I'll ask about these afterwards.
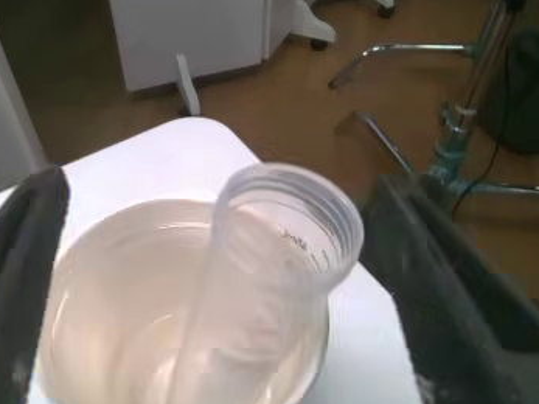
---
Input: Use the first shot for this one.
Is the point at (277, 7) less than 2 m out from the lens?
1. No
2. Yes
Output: 2. Yes
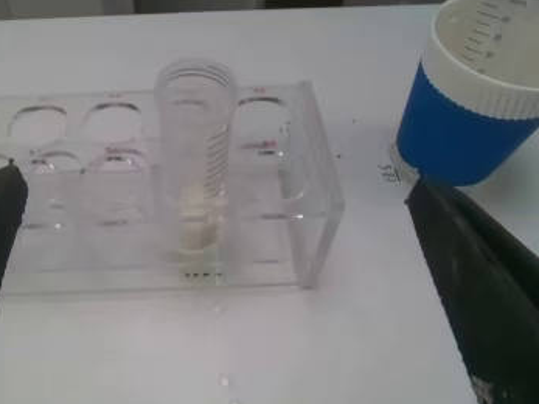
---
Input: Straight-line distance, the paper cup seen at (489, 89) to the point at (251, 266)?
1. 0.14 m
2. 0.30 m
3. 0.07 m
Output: 1. 0.14 m
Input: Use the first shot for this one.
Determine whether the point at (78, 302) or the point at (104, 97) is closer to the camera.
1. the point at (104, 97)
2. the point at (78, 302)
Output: 2. the point at (78, 302)
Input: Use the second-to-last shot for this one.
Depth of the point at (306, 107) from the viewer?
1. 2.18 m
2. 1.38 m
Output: 2. 1.38 m
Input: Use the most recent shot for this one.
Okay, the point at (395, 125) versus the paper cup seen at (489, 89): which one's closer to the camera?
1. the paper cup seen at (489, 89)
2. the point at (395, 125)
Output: 1. the paper cup seen at (489, 89)
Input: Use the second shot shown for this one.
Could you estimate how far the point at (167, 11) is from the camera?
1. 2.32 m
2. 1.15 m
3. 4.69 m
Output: 2. 1.15 m
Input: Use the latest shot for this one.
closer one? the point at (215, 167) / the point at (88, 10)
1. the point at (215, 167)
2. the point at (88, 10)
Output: 1. the point at (215, 167)
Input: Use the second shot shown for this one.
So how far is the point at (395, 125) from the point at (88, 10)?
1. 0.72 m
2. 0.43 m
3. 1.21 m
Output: 1. 0.72 m
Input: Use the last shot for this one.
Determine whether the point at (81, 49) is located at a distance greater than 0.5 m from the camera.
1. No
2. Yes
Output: 1. No
